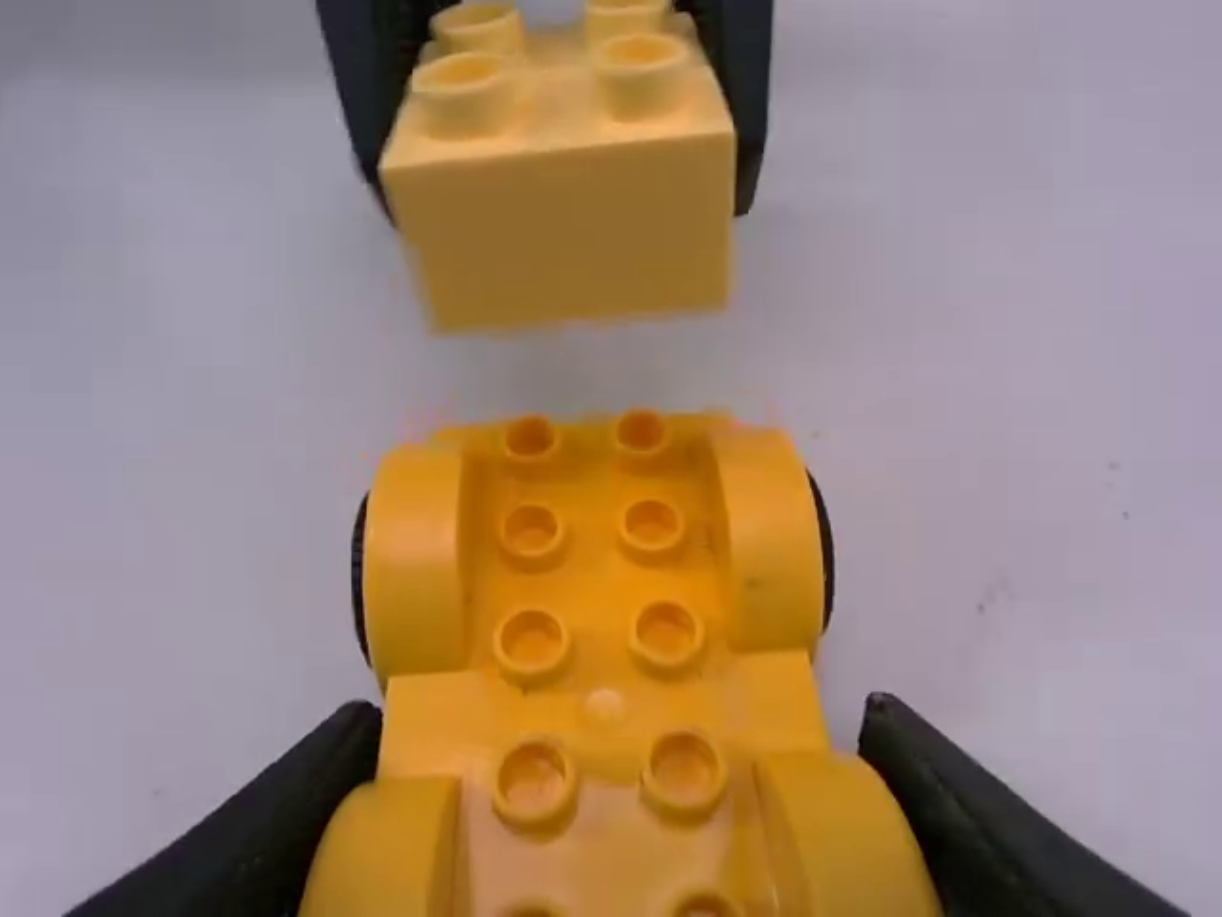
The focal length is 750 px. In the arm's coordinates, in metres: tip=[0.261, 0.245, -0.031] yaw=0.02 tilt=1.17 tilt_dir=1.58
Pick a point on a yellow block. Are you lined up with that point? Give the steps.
Yellow block: pixel (558, 161)
Going straight down, the gripper lands at: (618, 742)
Error right in the image: about -0.006 m
Error up in the image: about 0.028 m
Image right, in the arm's axes = (cos(yaw), sin(yaw)) = (cos(0.02), sin(0.02)) = (1.000, 0.020)
Image up, in the arm's axes = (-sin(yaw), cos(yaw)) = (-0.020, 1.000)
Move = error right * image right + error up * image up = -0.006 * (1.000, 0.020) + 0.028 * (-0.020, 1.000) = (-0.007, 0.028) m
Target = tip + move = (0.261, 0.245) + (-0.007, 0.028) = (0.254, 0.273) m
Length of the move = sqrt((-0.007)^2 + 0.028^2) = 0.029 m
Lined up (within 0.02 m)? 0.029 >= 0.02, so no
